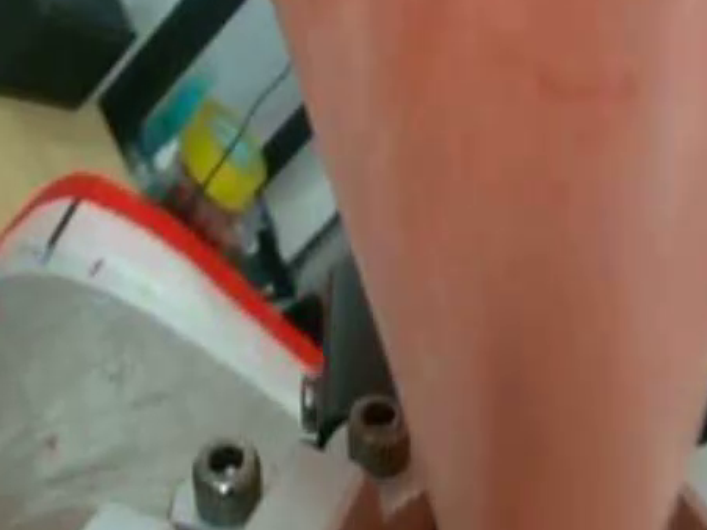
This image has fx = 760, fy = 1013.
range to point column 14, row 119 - 0.699 metres
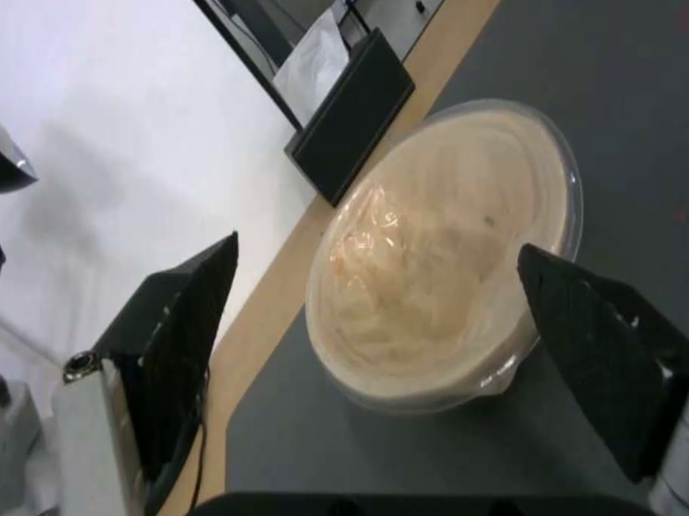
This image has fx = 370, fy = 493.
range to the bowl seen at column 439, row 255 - 0.245 metres
